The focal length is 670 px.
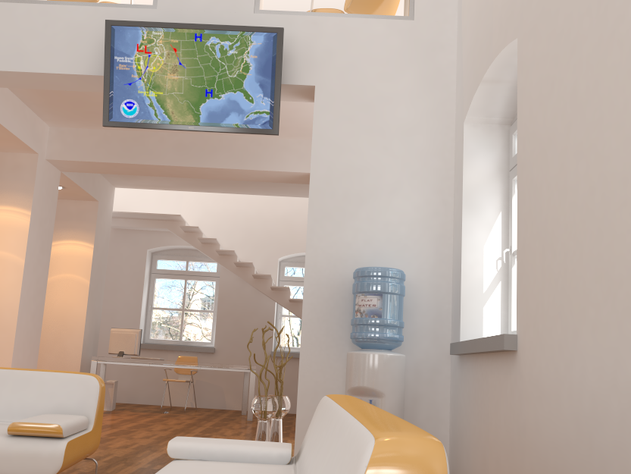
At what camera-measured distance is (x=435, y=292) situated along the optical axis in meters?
5.09

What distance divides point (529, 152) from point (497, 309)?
1662 mm

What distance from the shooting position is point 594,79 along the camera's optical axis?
105 inches

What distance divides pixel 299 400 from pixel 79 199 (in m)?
6.09

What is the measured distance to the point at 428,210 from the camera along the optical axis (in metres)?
5.22

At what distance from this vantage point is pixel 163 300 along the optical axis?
13.6 metres

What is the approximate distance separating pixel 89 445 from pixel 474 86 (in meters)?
3.41

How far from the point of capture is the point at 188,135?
7.88 m

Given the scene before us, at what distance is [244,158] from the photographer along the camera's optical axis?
784cm

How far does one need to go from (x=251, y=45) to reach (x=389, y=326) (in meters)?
2.40

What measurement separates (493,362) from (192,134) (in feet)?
16.8

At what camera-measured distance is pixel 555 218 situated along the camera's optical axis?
118 inches

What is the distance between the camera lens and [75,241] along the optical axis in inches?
381

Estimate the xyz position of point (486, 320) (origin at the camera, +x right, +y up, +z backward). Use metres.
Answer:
(1.20, -0.59, -4.75)

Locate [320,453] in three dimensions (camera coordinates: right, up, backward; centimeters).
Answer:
(2, -65, -202)

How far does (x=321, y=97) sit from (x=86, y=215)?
5.60m

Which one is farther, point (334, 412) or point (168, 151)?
point (168, 151)

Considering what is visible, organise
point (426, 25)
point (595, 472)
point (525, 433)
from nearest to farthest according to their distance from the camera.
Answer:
point (595, 472) → point (525, 433) → point (426, 25)

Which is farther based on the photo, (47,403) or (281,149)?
(281,149)

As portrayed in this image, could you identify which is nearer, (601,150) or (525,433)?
(601,150)

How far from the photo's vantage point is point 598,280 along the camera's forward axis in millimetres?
2503

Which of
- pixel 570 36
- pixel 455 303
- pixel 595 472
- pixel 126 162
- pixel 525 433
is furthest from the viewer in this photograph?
pixel 126 162

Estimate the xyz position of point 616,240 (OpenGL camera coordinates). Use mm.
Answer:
(1047, -14, -2369)
